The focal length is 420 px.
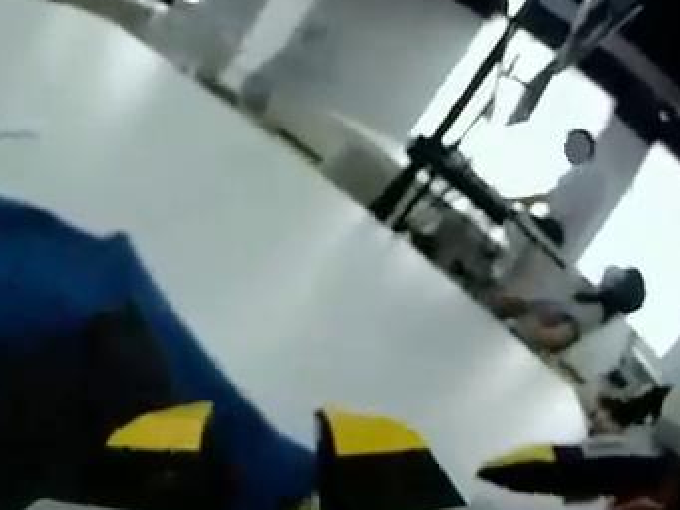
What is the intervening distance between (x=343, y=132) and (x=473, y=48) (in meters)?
2.929

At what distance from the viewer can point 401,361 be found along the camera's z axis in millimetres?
301

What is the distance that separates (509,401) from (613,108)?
185.64 inches

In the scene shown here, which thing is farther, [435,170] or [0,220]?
[435,170]

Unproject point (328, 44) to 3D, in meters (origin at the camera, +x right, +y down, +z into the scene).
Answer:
(-0.064, -2.328, 4.321)

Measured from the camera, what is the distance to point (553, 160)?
155.17 inches

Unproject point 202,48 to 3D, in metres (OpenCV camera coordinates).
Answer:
(-0.775, -1.219, 2.190)

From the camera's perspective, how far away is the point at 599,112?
3.780 meters

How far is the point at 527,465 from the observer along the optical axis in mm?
209

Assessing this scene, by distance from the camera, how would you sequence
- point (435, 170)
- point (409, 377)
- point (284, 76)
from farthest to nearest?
point (284, 76)
point (435, 170)
point (409, 377)

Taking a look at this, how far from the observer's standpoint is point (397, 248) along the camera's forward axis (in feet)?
1.844

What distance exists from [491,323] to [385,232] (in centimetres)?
19.7

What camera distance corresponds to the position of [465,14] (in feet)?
13.249

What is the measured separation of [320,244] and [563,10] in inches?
170.52

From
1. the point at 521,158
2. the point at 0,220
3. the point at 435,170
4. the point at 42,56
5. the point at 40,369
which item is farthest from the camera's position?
the point at 521,158

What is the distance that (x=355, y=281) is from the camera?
370 mm

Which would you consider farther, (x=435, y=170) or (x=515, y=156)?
(x=515, y=156)

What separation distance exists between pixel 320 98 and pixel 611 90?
3.318 metres

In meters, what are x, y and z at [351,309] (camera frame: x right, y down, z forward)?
(0.010, 0.041, 0.320)

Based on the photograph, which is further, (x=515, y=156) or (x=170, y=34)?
(x=515, y=156)

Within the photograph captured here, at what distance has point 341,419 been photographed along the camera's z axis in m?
0.106

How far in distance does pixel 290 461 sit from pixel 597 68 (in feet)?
16.218

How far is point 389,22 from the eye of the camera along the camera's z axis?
13.762ft
